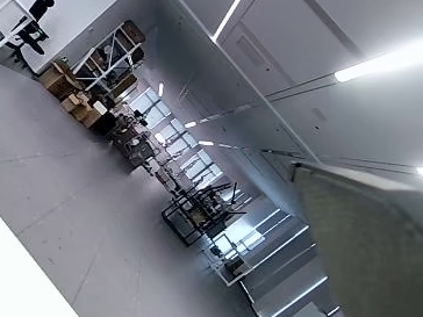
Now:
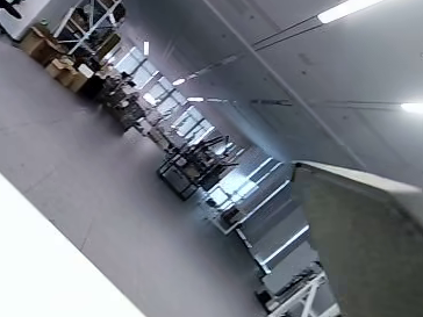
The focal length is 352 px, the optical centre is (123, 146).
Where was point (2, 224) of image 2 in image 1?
[5, 284]
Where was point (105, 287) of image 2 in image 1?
out of view
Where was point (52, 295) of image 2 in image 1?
out of view
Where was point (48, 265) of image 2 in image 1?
out of view
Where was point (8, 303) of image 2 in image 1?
out of view
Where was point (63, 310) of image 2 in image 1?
out of view
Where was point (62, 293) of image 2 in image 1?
out of view
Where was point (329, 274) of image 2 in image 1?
on the gripper
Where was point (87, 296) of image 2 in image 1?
out of view
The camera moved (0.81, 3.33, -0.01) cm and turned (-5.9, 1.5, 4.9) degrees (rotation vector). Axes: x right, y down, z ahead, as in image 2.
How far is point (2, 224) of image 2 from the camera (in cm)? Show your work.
Match in image 1: (5, 284)
Lens distortion: small
Corrected for the turn = (5, 284) rotated by (5.9, -1.5, -4.9) degrees = (9, 254)
Disparity in y = 254 - 224 = 30 px
Pixels from centre = 254 - 146 = 108 px
Depth = (focal length * move down - pixels from centre * move ahead) / disparity = (352 * 3.33 - 108 * (-0.01)) / 30 = (1172.16 - (-1.08)) / 30 = 1173.24 / 30 = 39.1 cm
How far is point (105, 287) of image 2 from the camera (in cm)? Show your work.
Match in image 1: out of view, so can't triangulate
Depth ~ 45.8 cm
